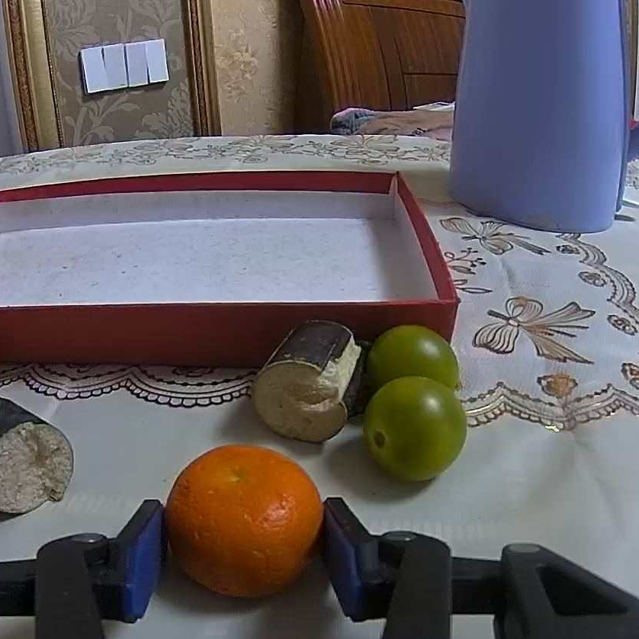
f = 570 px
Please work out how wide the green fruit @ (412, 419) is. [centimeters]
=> Approximately 3.4 cm.
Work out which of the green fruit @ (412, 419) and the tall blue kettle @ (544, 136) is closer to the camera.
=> The green fruit.
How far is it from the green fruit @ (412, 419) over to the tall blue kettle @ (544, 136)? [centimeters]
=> Approximately 30.9 cm.
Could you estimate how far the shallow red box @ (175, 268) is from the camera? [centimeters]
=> Approximately 33.6 cm.
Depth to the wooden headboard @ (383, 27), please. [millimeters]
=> Approximately 1199 mm.
